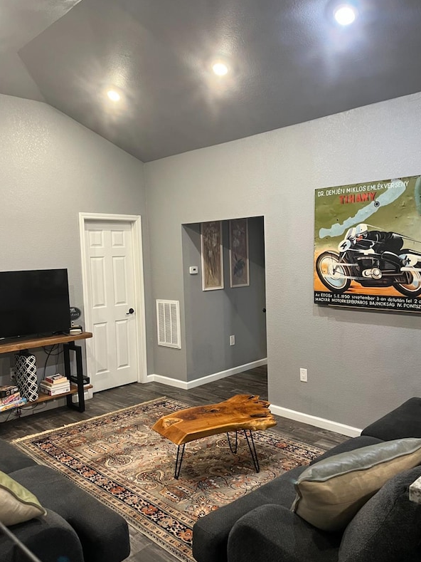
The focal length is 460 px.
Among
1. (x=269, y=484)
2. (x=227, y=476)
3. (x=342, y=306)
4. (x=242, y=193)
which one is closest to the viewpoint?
(x=269, y=484)

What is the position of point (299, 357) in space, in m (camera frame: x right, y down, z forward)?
(0.81, 0.70, 4.21)

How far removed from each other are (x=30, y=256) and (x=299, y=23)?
320cm

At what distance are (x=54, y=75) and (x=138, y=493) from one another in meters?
3.58

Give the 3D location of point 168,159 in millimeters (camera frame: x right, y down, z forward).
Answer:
(-475, -1384, 5247)

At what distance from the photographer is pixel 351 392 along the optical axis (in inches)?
152

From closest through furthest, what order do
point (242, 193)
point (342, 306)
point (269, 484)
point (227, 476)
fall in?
point (269, 484)
point (227, 476)
point (342, 306)
point (242, 193)

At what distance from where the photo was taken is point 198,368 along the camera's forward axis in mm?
5479

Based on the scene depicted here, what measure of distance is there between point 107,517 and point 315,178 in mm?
3082

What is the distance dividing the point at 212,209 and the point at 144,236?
3.64 ft

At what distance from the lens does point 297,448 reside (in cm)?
365

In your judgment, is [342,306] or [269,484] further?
[342,306]

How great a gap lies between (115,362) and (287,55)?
12.2 ft

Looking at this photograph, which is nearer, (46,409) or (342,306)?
(342,306)

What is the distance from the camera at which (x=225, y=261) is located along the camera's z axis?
19.0 ft

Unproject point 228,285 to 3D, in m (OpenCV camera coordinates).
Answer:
(0.23, 0.06, 5.84)

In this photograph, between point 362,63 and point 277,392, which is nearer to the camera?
point 362,63

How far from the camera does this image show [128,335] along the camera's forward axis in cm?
555

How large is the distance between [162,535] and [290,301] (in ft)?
7.55

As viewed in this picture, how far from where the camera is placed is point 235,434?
3.92 meters

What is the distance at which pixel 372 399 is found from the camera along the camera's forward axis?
3.73 m

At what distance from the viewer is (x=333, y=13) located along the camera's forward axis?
2843 mm

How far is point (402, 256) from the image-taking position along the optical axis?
3.45 metres
